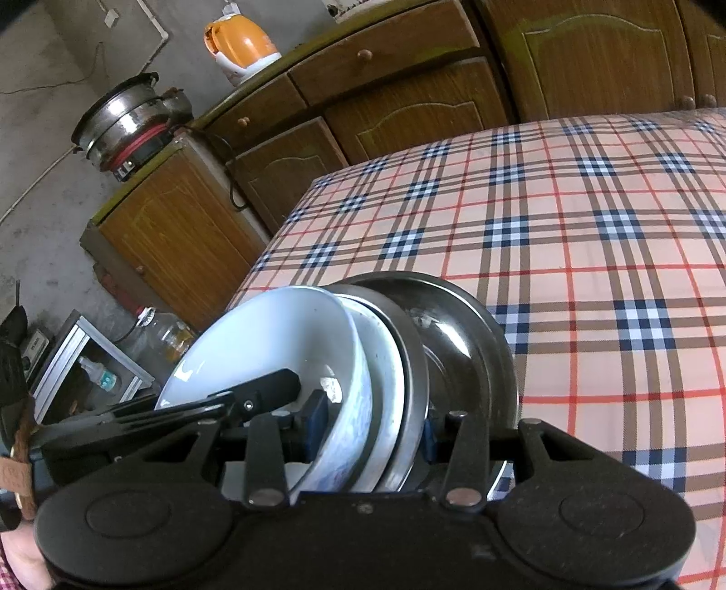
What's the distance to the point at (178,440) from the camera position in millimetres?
76 mm

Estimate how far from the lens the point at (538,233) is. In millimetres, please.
247 mm

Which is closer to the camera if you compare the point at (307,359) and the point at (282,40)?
the point at (307,359)

